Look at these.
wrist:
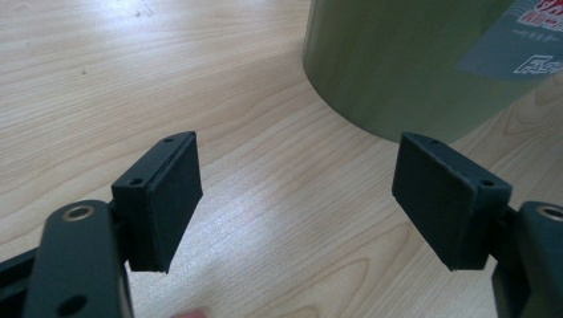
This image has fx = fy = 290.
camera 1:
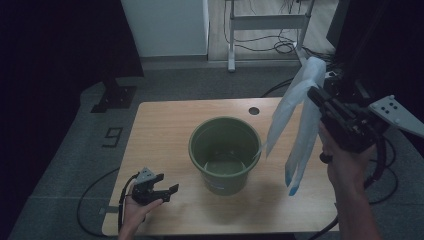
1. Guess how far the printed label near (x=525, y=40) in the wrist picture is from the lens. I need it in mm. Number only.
131
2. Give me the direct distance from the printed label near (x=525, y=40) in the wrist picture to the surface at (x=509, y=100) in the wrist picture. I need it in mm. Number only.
56
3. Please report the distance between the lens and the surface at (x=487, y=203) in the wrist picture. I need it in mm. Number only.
72
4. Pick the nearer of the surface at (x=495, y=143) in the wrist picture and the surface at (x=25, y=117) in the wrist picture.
surface at (x=25, y=117) in the wrist picture
